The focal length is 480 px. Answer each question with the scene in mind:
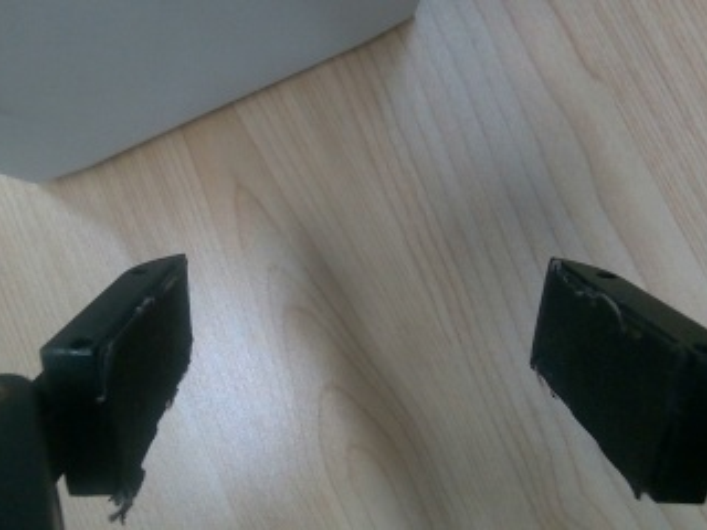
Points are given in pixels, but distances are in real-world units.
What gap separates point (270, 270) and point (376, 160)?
5.3cm

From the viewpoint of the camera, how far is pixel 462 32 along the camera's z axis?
17.2 centimetres

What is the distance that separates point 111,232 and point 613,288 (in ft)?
0.504

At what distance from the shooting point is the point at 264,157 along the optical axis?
16.8 cm

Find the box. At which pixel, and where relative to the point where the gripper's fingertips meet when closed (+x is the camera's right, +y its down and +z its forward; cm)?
[122, 67], offset (-5.7, -5.6, 0.3)

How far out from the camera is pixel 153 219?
165 millimetres

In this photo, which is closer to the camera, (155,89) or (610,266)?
(155,89)

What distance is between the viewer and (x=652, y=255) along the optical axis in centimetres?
16.9

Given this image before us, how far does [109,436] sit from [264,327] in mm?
100

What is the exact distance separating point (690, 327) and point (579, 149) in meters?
0.113

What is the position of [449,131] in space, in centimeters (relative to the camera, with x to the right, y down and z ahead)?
(3.3, -4.6, 17.0)

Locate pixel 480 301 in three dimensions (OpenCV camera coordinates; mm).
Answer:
(43, 12, 167)

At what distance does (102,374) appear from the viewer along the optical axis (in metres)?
0.062

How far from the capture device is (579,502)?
0.164 metres

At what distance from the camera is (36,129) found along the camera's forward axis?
12.3 centimetres

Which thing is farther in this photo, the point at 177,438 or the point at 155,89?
the point at 177,438

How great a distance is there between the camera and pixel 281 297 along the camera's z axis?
0.165 m
